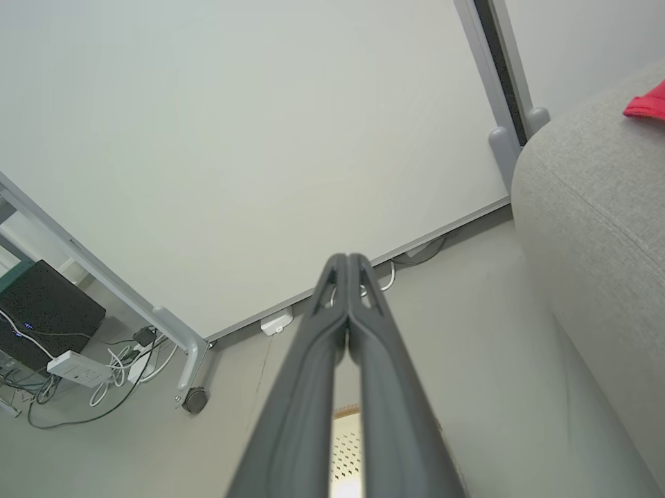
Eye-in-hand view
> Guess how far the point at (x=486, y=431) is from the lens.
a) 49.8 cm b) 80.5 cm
a
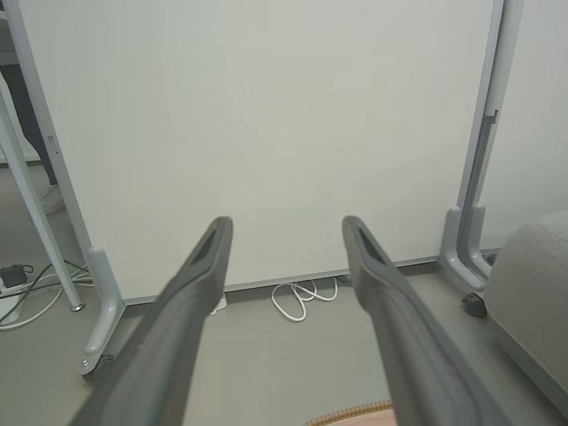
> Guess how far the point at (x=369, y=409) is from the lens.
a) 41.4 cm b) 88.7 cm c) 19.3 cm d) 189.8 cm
a
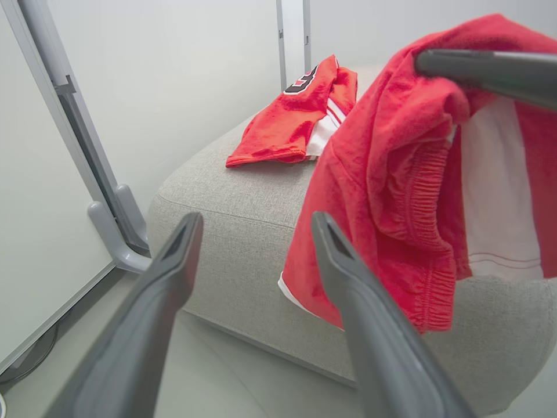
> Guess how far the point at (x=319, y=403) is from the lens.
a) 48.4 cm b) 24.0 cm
a
